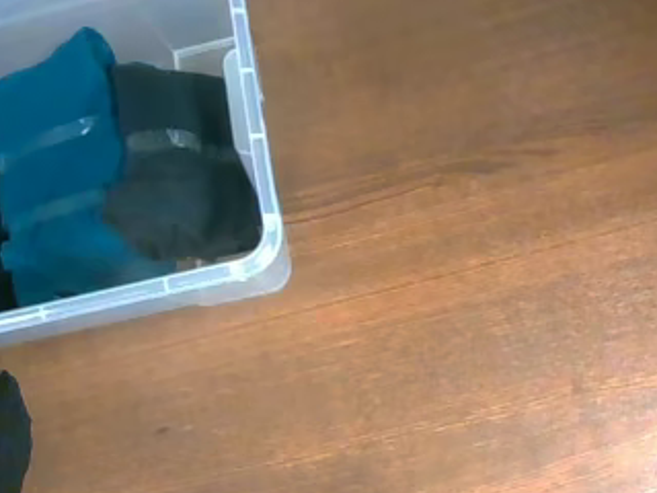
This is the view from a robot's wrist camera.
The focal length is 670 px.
How far do the arm's fingertips sit from the black garment located at (181, 204)?
(1) 7.7 inches (2) 16.1 inches
2
